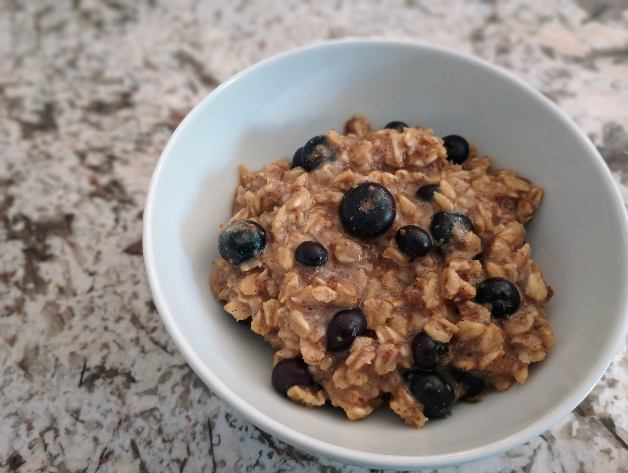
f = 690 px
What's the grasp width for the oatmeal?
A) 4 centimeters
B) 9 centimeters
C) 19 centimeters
B) 9 centimeters
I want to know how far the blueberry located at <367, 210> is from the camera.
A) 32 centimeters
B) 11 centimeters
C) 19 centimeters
C) 19 centimeters
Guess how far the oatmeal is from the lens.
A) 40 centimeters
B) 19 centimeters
B) 19 centimeters
